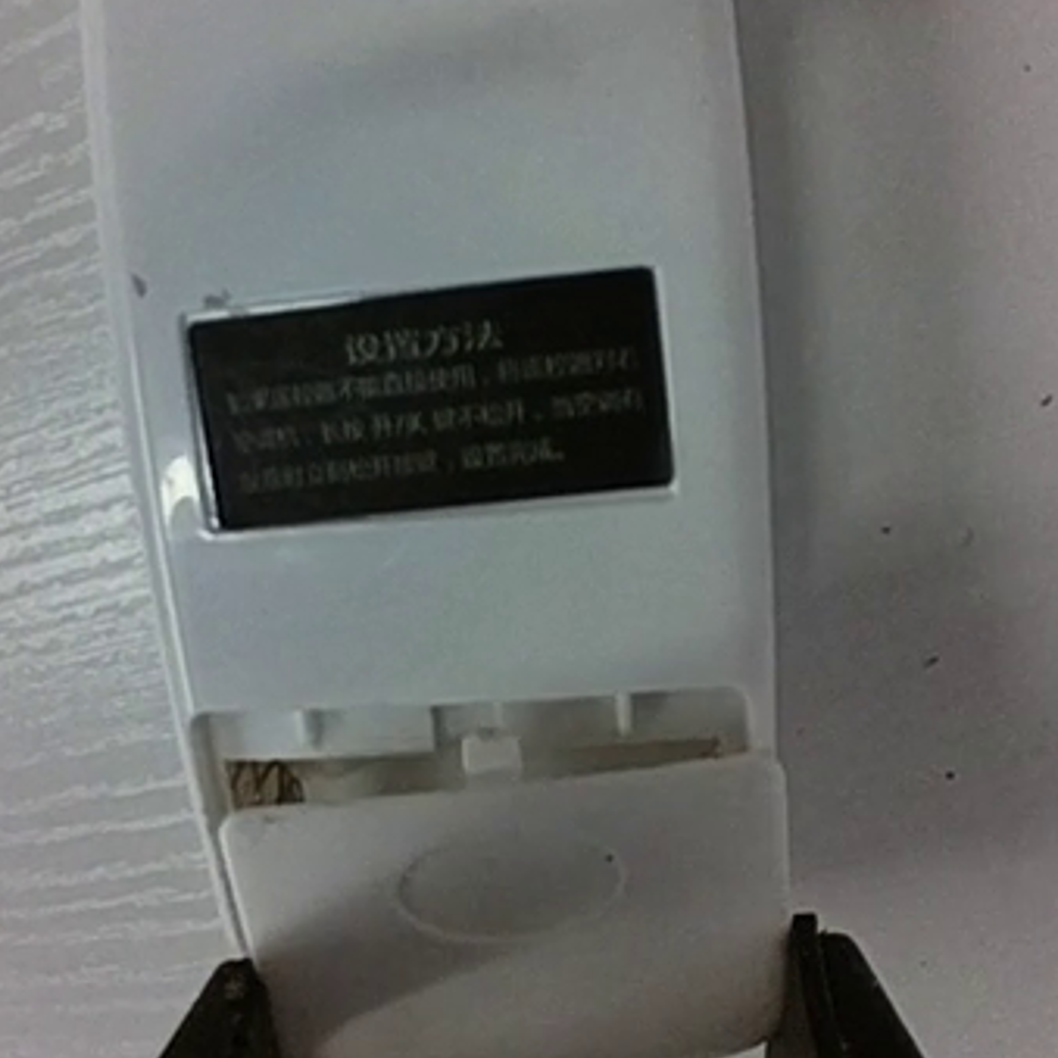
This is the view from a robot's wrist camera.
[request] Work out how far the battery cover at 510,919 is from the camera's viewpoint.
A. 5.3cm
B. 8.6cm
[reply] B
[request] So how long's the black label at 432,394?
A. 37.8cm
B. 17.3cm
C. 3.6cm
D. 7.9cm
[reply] C
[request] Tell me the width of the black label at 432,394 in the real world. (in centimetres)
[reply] 1.7cm.
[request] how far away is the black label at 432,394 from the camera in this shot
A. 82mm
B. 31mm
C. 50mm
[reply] A
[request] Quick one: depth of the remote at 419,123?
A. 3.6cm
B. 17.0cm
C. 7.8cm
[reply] C
